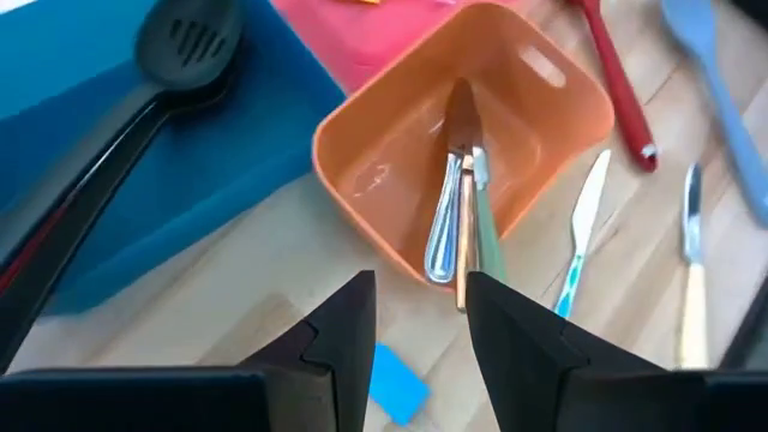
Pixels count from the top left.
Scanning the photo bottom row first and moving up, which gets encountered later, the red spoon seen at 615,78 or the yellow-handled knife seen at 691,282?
the red spoon
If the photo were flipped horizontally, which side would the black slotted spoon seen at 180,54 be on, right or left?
right
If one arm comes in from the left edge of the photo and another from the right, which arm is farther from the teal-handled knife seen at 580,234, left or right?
left
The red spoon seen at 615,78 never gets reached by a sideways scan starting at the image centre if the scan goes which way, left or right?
left
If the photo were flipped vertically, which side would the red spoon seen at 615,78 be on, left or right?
right
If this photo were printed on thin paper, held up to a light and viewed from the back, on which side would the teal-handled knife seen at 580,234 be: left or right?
left
